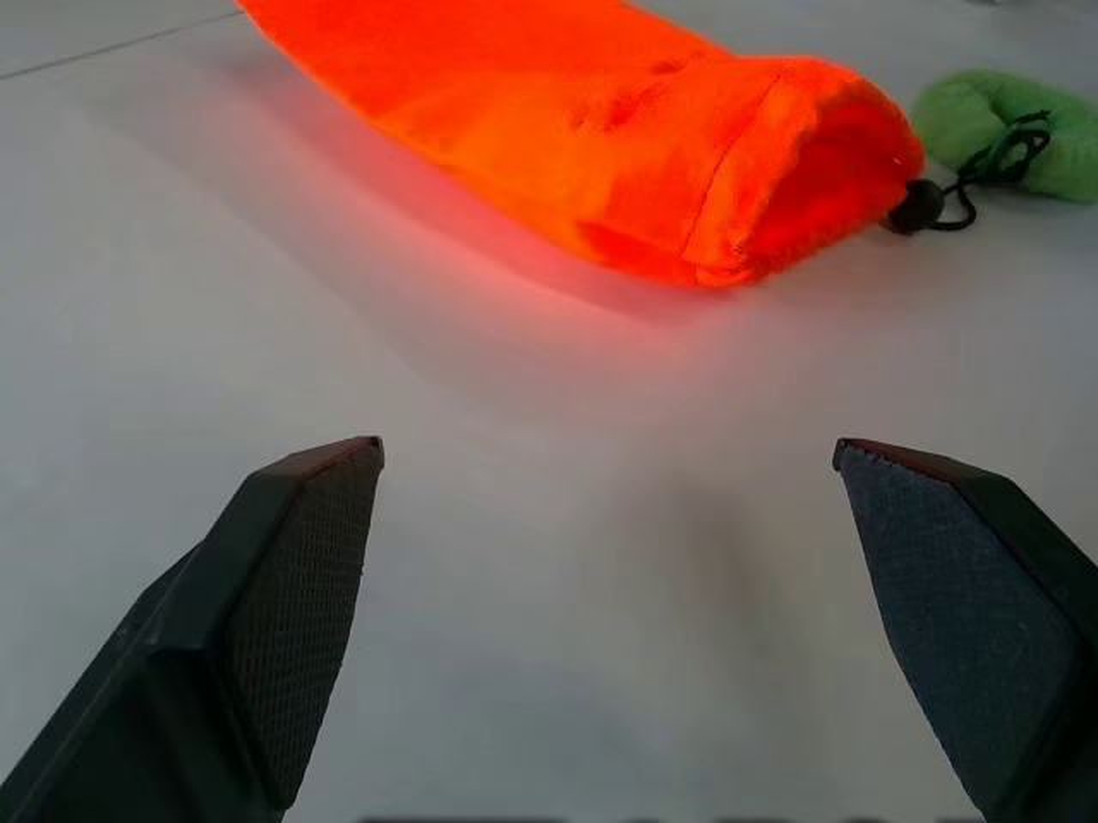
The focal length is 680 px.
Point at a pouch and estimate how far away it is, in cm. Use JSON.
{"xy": [601, 120], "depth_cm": 15.7}
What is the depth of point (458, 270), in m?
0.196
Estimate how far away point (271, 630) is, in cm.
6.5
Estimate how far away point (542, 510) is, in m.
0.141
